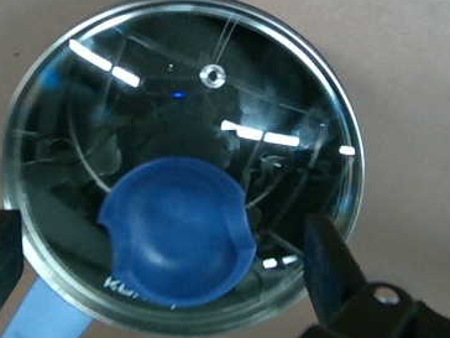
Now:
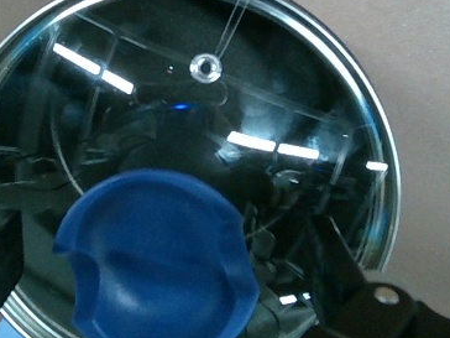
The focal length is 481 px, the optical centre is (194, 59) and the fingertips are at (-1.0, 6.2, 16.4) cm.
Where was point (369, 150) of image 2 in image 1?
[340, 138]
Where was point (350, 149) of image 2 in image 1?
[325, 138]
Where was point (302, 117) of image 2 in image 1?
[287, 111]
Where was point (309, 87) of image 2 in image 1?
[293, 85]
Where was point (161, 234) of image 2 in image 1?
[181, 207]
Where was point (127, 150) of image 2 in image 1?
[147, 138]
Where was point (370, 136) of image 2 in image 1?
[340, 129]
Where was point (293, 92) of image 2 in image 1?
[281, 90]
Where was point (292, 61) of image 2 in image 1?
[280, 66]
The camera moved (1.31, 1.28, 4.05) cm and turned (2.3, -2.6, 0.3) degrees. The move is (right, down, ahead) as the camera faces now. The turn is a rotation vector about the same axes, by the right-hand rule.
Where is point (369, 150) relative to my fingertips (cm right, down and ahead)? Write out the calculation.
In image 1: (340, 138)
Lens distortion: small
Without the rotation = (340, 138) rotated by (-2.3, 2.6, -0.3) degrees = (366, 158)
Parallax in y = 158 - 150 = 8 px, too small to triangulate
Estimated depth ~ 17.6 cm
Right of the camera = (x - centre x) * depth / focal length = (369 - 194) * 17.6 / 481 = 6.4 cm
Down from the camera = (y - centre y) * depth / focal length = (150 - 59) * 17.6 / 481 = 3.3 cm
Offset = (right, down, depth) - fingertips = (6.4, 3.3, 17.6) - (-1.0, 6.2, 16.4) = (7.4, -2.9, 1.2) cm
Would the fingertips close on that exact spot? no
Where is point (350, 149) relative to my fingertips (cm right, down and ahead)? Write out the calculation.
In image 1: (325, 138)
Lens distortion: small, but the point shifts too little to triangulate reliably
Estimated depth ~ 18.5 cm
Right of the camera = (x - centre x) * depth / focal length = (350 - 194) * 18.5 / 481 = 6.0 cm
Down from the camera = (y - centre y) * depth / focal length = (149 - 59) * 18.5 / 481 = 3.5 cm
Offset = (right, down, depth) - fingertips = (6.0, 3.5, 18.5) - (-1.0, 6.2, 16.4) = (7.0, -2.7, 2.1) cm
Would the fingertips close on that exact spot? no
